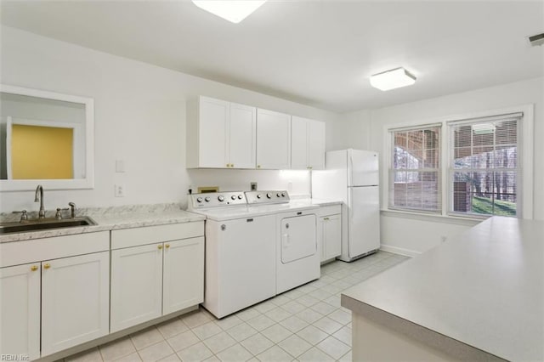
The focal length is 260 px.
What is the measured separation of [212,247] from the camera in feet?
7.80

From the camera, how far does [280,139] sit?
3484 millimetres

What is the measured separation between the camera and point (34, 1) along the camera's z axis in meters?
1.76

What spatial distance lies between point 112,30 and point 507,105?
4.50m

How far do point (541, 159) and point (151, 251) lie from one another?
14.5ft

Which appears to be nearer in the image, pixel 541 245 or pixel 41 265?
pixel 541 245

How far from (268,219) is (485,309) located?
6.77 feet

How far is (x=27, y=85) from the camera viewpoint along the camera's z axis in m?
2.11

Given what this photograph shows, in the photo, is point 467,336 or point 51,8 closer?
point 467,336

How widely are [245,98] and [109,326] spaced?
2.83 meters

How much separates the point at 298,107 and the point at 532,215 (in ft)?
11.0

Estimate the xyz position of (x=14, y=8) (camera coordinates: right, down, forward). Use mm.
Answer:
(-1847, -1238, 1833)

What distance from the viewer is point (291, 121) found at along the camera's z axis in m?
3.63

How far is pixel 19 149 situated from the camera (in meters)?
2.08

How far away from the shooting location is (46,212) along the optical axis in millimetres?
2141

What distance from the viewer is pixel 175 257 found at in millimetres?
2289

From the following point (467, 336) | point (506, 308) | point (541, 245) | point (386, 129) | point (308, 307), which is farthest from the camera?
point (386, 129)

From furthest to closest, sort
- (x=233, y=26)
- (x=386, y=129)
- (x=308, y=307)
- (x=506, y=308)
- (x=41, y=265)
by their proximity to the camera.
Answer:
(x=386, y=129)
(x=308, y=307)
(x=233, y=26)
(x=41, y=265)
(x=506, y=308)

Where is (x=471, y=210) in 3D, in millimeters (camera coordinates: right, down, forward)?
(2870, 422, 3688)

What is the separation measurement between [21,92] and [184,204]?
64.9 inches

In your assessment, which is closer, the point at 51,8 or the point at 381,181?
the point at 51,8

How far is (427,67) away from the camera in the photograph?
280 centimetres

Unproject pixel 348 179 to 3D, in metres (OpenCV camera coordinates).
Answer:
(1.14, -0.02, 3.83)
